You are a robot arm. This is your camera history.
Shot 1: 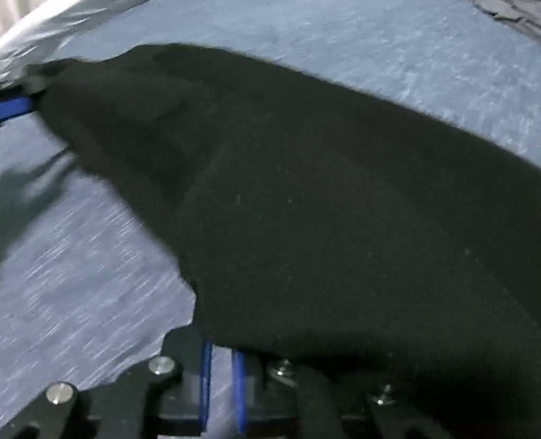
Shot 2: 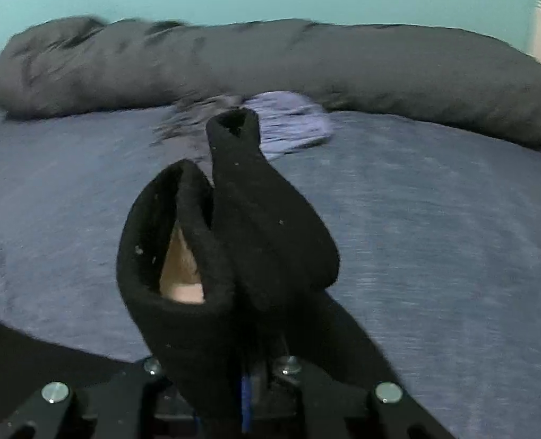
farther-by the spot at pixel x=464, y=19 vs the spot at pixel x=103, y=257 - 363 mm
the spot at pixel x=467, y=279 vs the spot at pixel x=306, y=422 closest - The spot at pixel x=306, y=422
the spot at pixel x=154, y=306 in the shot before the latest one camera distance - 161 mm
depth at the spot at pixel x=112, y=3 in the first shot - 664 mm
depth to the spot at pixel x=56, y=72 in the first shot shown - 216 mm
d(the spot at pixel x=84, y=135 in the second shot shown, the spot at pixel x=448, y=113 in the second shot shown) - 824 mm
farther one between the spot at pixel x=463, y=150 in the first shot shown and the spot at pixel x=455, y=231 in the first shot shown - The spot at pixel x=463, y=150 in the first shot shown
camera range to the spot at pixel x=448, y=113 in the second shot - 634 mm
